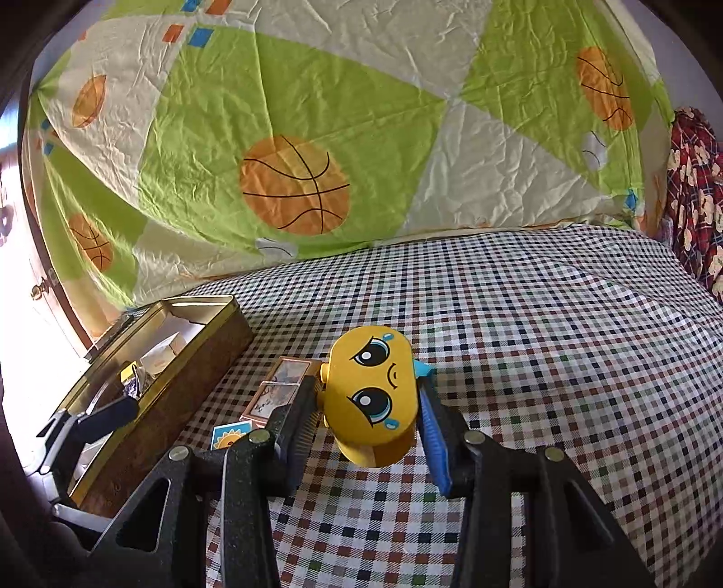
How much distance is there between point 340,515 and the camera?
0.125 meters

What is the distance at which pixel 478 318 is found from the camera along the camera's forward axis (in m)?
0.240

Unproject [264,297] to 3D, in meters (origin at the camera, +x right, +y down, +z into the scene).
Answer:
(-0.141, -0.019, 0.373)

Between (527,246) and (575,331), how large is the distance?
0.180 metres

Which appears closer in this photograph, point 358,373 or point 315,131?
point 358,373

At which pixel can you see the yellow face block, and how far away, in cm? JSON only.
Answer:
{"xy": [373, 398], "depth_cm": 10.7}

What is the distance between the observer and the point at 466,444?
0.073 metres

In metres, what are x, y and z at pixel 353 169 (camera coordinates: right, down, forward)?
(-0.015, -0.189, 0.336)

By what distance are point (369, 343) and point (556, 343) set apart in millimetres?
168

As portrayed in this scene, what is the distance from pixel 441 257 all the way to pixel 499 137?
19.8 centimetres

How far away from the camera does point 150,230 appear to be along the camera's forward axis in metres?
0.399

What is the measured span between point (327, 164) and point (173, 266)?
1.171ft

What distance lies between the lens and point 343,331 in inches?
10.63

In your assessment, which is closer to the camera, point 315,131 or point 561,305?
point 561,305

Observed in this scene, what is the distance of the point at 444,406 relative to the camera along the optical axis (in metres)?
0.095

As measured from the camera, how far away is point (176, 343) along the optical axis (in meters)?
0.236

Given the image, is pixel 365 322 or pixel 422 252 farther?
pixel 422 252

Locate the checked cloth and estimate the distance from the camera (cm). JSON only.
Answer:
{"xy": [542, 339], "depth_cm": 19.9}

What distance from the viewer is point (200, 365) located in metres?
0.222
